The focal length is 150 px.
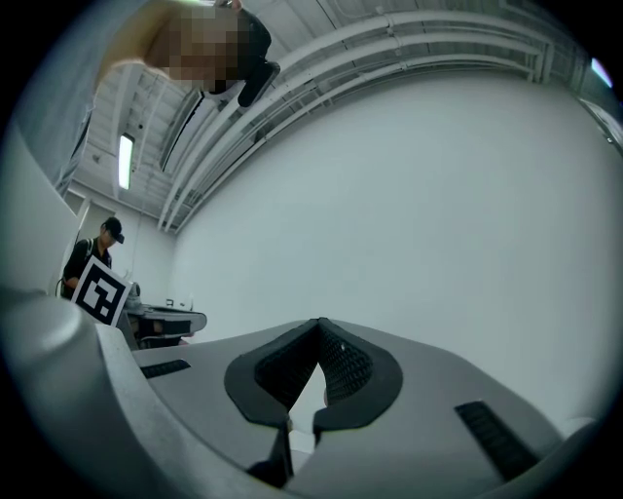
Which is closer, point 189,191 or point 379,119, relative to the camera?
point 379,119

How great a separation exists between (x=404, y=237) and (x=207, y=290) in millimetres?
1289

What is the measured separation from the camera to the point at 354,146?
24.09 inches

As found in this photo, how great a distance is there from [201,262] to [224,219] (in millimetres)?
507

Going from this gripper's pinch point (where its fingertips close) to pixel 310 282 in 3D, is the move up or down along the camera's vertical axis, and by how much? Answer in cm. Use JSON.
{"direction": "down", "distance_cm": 6.7}

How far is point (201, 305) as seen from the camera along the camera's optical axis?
981mm

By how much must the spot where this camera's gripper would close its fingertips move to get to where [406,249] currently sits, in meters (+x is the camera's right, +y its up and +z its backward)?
(0.268, 0.049, -0.272)

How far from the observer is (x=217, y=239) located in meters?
1.128

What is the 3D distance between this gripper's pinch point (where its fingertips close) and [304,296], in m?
0.424

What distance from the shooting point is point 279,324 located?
1.748ft

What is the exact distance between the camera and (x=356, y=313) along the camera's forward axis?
40.0 centimetres

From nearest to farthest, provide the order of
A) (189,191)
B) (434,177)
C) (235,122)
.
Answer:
(434,177) → (235,122) → (189,191)

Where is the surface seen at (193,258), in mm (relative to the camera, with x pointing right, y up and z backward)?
(-1408, -116, -1423)

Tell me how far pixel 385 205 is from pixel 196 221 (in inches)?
95.85

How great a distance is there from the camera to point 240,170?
1.375 metres

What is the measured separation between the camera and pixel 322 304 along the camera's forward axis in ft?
1.529

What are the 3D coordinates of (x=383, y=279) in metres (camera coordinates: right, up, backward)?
(0.194, -0.087, -0.392)

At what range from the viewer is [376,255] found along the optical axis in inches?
16.65

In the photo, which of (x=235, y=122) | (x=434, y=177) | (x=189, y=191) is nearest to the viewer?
(x=434, y=177)

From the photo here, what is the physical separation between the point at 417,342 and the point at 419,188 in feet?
1.493

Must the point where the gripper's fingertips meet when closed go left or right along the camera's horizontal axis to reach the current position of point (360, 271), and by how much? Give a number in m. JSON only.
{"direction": "right", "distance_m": 0.147}

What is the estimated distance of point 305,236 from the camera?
1.961ft

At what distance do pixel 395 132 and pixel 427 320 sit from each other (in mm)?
744

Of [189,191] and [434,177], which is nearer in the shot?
[434,177]

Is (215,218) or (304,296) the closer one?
(304,296)

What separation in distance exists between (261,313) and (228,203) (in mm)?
1114

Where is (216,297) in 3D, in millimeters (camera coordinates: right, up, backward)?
(-667, -334, -867)
